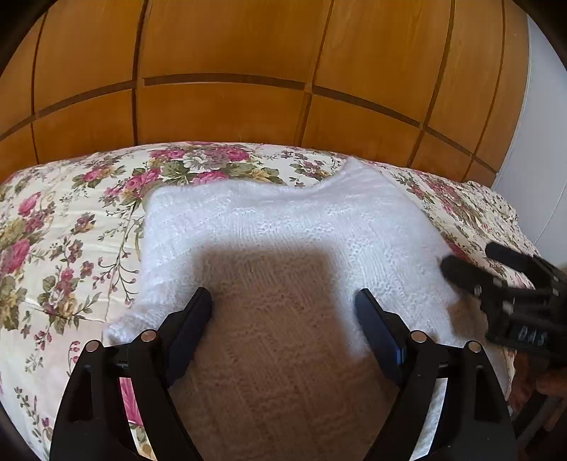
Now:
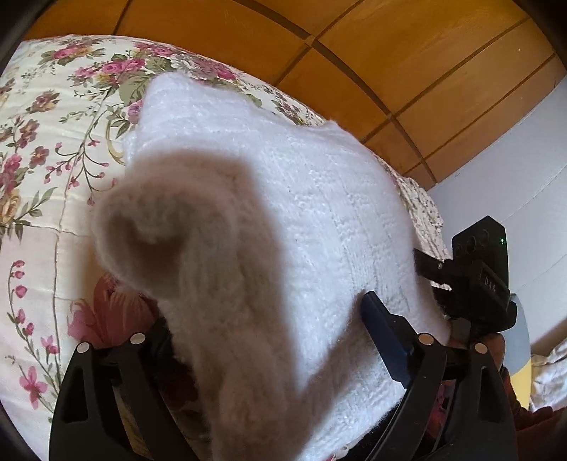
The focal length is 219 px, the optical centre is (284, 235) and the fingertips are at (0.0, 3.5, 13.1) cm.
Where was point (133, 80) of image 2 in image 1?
[152, 191]
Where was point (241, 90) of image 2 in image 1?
[255, 167]
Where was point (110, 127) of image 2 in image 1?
[138, 239]
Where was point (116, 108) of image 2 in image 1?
[142, 220]
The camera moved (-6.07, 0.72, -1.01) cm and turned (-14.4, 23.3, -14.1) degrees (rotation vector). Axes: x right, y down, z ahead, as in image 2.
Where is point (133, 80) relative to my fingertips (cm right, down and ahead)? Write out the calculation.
Match in image 1: (152, 191)
Lens distortion: too large to triangulate
Depth ≈ 13.9 cm
Right of the camera ≈ -15.4 cm
Down from the camera ≈ -15.8 cm
From the fingertips = (right, down, depth) − fingertips = (-15.4, -15.8, 13.9) − (0.0, 3.5, 13.1) = (-15.4, -19.3, 0.8) cm
Between the fingers? no
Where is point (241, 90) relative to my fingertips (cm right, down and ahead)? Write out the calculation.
Match in image 1: (255, 167)
Lens distortion: too large to triangulate
Depth ≈ 25.0 cm
Right of the camera ≈ -5.9 cm
Down from the camera ≈ -20.0 cm
From the fingertips = (right, down, depth) − fingertips = (-5.9, -20.0, 25.0) − (0.0, 3.5, 13.1) = (-5.9, -23.5, 11.9) cm
Between the fingers? no
